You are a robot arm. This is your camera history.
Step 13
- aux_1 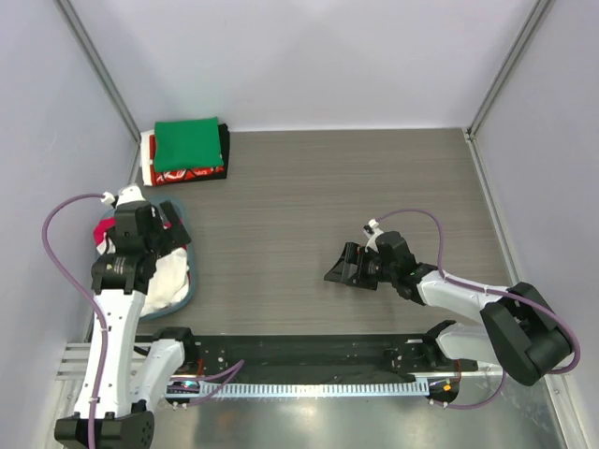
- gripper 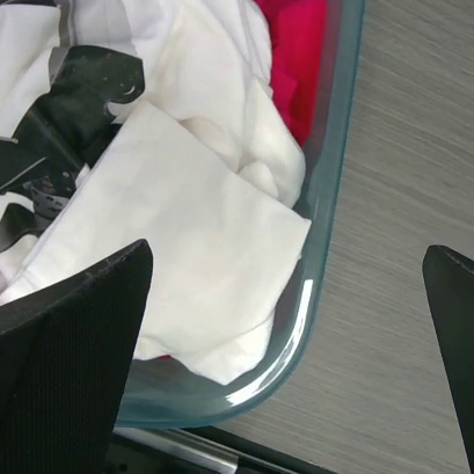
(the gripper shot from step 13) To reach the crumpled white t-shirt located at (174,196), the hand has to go left.
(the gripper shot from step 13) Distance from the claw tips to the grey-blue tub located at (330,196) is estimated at 13.1 centimeters.
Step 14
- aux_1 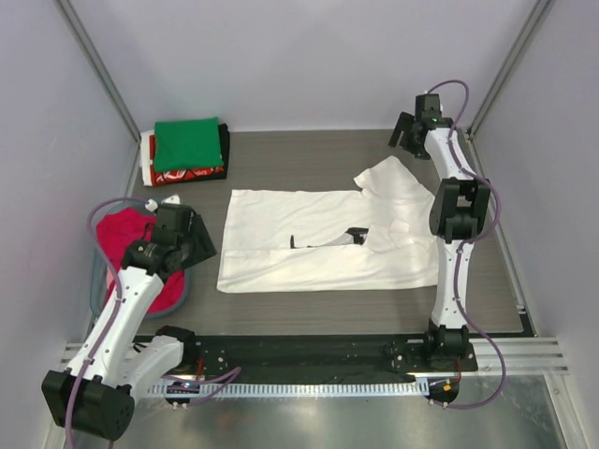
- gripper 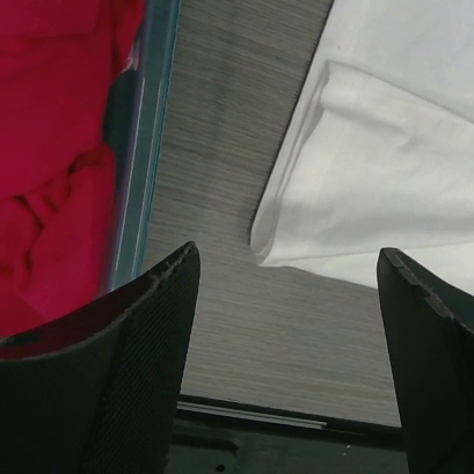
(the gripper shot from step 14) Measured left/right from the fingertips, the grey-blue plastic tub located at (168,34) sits 4.9 centimeters to the left.
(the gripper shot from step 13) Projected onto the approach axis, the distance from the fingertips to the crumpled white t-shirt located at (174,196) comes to 8.0 centimeters.
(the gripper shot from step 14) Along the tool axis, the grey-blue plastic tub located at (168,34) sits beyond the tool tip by 8.4 centimeters.
